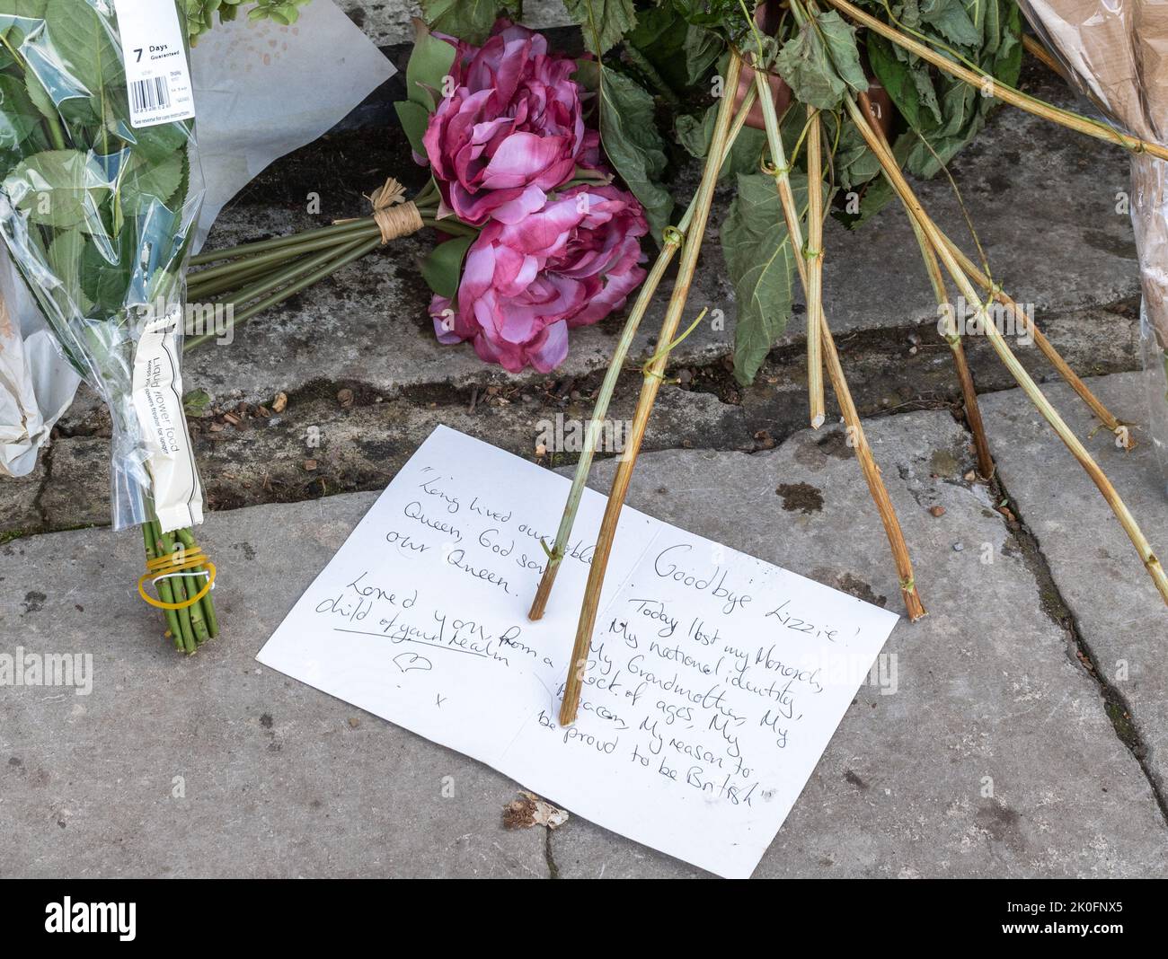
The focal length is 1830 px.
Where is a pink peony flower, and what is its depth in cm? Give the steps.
Pixel: (544, 277)
Opposite edges: (439, 341), (641, 206)
Span in the image = sqrt((641 - 439)^2 + (341 - 206)^2) = 243 px
Actual span: about 11.4 cm
Depth = focal length * actual span / span in the image = 1830 * 11.4 / 243 = 85.9 cm
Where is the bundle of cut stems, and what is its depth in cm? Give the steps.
Pixel: (305, 257)
Opposite edges: (193, 301), (438, 198)
Span in the image = sqrt((438 - 193)^2 + (301 - 198)^2) = 266 px
Actual span: about 12.8 cm
Depth = focal length * actual span / span in the image = 1830 * 12.8 / 266 = 88.1 cm
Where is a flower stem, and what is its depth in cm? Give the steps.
Pixel: (649, 402)
Opposite edges: (560, 720), (737, 57)
Span in the image = sqrt((737 - 560)^2 + (720 - 57)^2) = 686 px
Actual span: about 28.0 cm
Depth = focal length * actual span / span in the image = 1830 * 28.0 / 686 = 74.7 cm
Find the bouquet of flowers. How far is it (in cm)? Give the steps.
Pixel: (480, 206)
Opposite edges: (199, 297), (606, 164)
Span in the image = sqrt((606 - 199)^2 + (297 - 164)^2) = 428 px
Actual span: about 20.1 cm
Depth = focal length * actual span / span in the image = 1830 * 20.1 / 428 = 85.9 cm
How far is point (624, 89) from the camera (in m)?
0.849
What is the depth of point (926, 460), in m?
0.868
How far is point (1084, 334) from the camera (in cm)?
92.1
